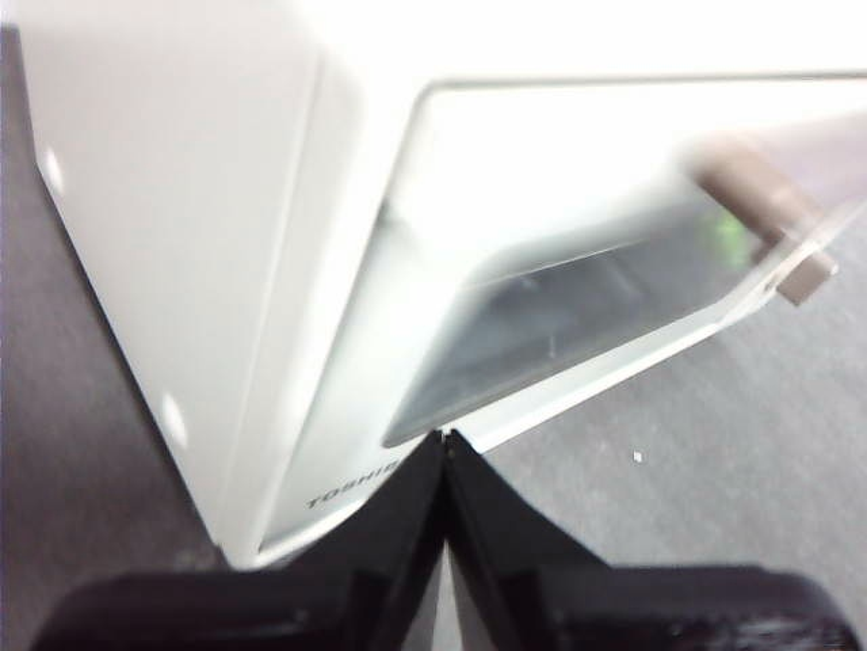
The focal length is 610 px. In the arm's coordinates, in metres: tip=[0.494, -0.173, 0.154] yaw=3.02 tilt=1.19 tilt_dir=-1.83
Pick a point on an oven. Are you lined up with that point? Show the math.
Oven: pixel (176, 204)
Going straight down, the gripper lands: below the image
Offset right in the image: about -0.066 m
Offset up in the image: about 0.049 m
Image right, in the arm's axes = (cos(yaw), sin(yaw)) = (cos(3.02), sin(3.02)) = (-0.993, 0.121)
Image up, in the arm's axes = (-sin(yaw), cos(yaw)) = (-0.121, -0.993)
Move = offset right * image right + offset up * image up = -0.066 * (-0.993, 0.121) + 0.049 * (-0.121, -0.993) = (0.060, -0.057) m
Goal = tip + move = (0.494, -0.173) + (0.060, -0.057) = (0.554, -0.230) m
Distance to move = sqrt(0.060^2 + (-0.057)^2) = 0.083 m
Lined up (within 0.02 m)? 0.083 >= 0.02, so no
